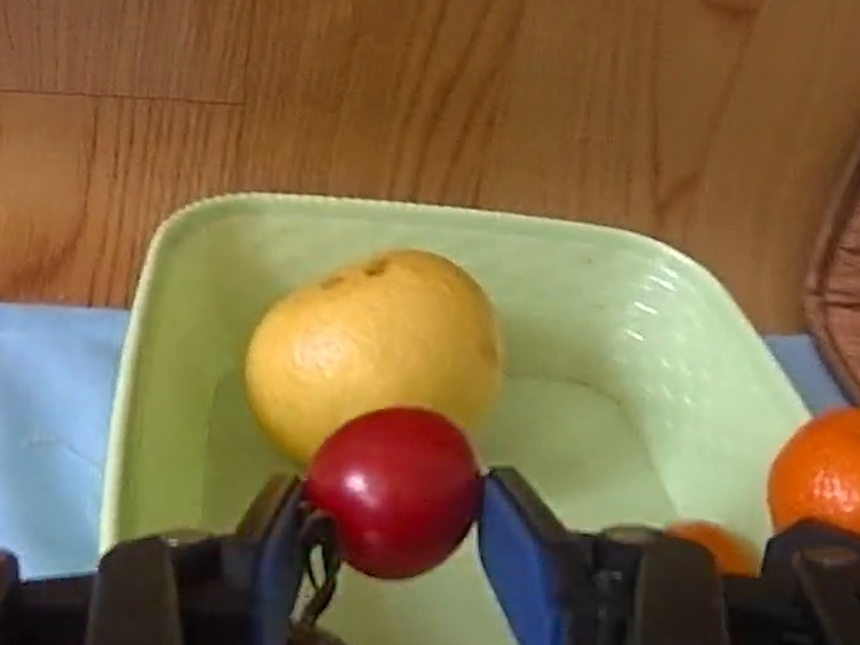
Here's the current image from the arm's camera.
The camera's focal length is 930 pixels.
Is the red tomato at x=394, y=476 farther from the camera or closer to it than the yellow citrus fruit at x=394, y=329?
Closer.
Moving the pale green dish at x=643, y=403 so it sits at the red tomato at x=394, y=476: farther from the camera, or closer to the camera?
Closer.
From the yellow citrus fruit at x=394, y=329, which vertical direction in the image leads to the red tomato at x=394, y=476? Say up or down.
Down.
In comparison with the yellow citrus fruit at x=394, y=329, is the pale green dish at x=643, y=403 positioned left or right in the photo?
Right.
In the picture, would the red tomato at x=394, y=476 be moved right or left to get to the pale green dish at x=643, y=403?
Right.
